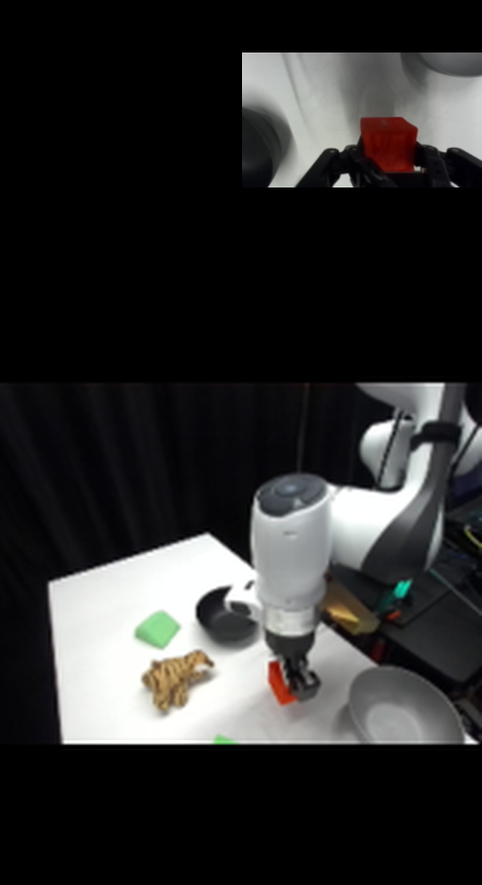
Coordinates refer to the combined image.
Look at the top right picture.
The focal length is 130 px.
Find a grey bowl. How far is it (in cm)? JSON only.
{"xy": [448, 63], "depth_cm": 20.6}
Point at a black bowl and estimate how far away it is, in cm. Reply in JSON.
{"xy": [260, 145], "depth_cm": 25.6}
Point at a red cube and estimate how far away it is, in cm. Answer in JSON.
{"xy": [388, 141], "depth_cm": 12.9}
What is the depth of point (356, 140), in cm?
24.7
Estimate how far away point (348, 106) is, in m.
0.233
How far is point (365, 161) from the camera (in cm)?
9.3
